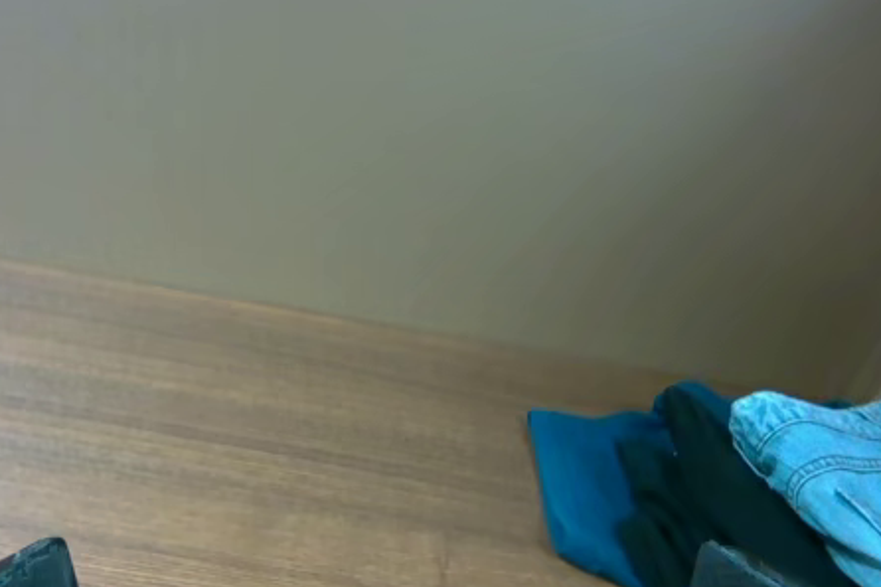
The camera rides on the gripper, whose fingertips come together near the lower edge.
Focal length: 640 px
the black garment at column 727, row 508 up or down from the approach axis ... down
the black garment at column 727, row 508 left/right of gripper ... right
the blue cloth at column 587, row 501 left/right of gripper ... right
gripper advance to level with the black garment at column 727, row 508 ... 8.8 in
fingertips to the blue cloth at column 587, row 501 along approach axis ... 10.5 in
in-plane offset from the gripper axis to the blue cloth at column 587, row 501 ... right: 4.8 in and down: 7.9 in
